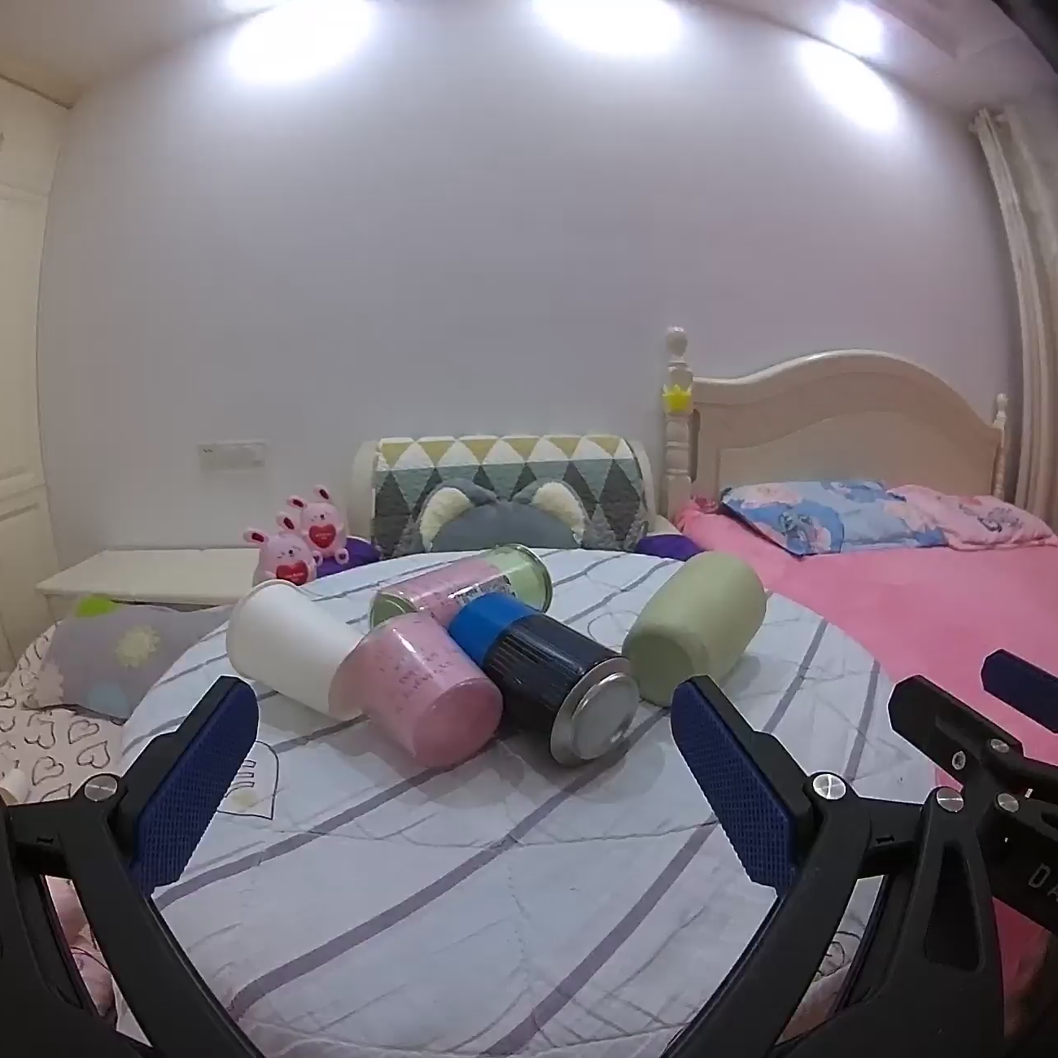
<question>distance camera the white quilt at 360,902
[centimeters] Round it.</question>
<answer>16</answer>
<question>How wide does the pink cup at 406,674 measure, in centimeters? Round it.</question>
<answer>6</answer>
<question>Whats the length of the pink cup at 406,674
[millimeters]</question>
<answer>86</answer>
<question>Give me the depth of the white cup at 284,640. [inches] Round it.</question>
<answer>11</answer>
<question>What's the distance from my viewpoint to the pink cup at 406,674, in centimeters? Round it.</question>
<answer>24</answer>
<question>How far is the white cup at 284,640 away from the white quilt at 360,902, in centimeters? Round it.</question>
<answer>16</answer>
